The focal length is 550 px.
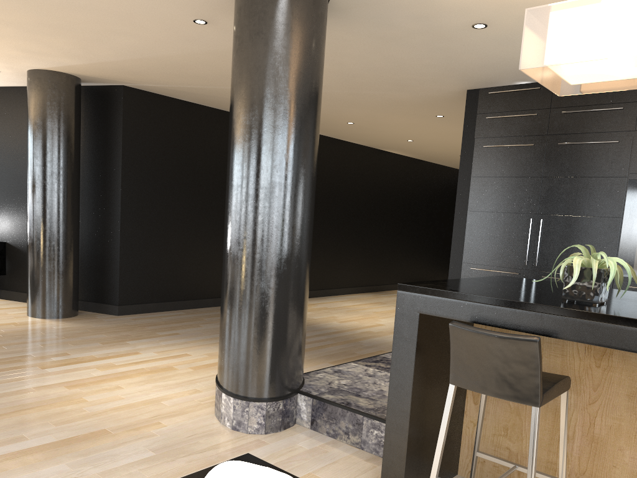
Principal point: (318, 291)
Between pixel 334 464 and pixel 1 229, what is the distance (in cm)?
622

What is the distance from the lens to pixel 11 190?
279 inches

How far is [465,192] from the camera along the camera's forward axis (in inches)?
221

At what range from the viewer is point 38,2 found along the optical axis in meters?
3.95

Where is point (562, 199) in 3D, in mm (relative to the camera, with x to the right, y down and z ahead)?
(2209, -836, 4980)

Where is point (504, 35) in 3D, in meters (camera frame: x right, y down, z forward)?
(1.34, -1.84, 3.96)

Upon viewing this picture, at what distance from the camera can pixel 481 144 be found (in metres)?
5.45

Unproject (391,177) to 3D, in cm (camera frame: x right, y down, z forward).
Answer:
(144, -225, 1079)

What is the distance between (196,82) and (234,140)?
3164 millimetres

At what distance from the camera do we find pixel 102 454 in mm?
2962

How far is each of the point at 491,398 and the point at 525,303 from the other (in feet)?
2.92

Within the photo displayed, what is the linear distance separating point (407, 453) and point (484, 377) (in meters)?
0.59

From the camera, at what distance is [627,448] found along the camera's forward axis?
246 cm

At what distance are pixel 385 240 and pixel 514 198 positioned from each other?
5.69 metres

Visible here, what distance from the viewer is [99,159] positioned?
21.7 feet

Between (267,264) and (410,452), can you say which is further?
(267,264)

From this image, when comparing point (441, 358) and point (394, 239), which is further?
point (394, 239)

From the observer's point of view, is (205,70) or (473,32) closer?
(473,32)

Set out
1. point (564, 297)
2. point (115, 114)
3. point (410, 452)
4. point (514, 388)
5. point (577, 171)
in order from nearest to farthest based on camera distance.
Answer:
point (514, 388) → point (564, 297) → point (410, 452) → point (577, 171) → point (115, 114)

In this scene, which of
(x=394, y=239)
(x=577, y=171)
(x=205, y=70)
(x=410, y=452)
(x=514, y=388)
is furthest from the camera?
(x=394, y=239)

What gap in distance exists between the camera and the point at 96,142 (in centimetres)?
660

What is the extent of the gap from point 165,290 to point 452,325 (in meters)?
5.61

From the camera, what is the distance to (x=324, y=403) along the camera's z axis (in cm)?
343
